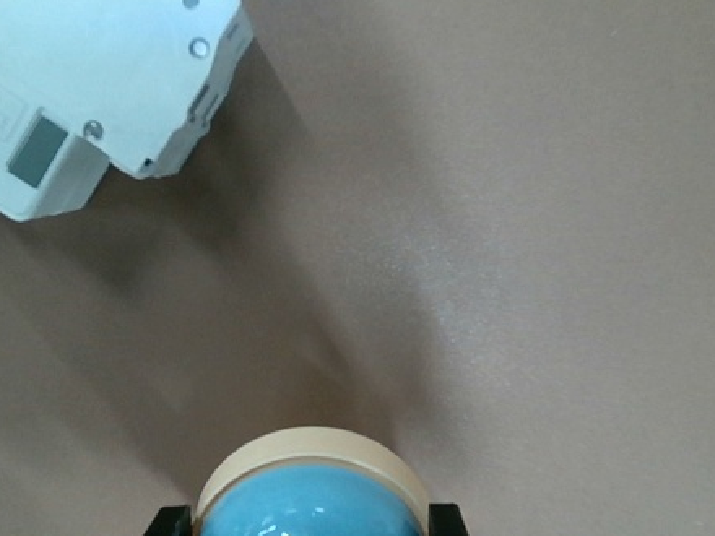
What's the depth to pixel (64, 486)?
From the viewpoint of this photo, pixel (64, 486) is 7.1 inches away.
How far away does the breaker at (38, 65) sit from the point where this was shot?
Relative to the camera, the breaker at (38, 65) sits at a depth of 5.1 inches.
Checking: how far is pixel (346, 226) from my camera right now?
From the look of it, pixel (346, 226) is 6.9 inches from the camera.
i need the depth for pixel (671, 246)
The camera is separated from pixel (671, 246) by 7.2 inches.
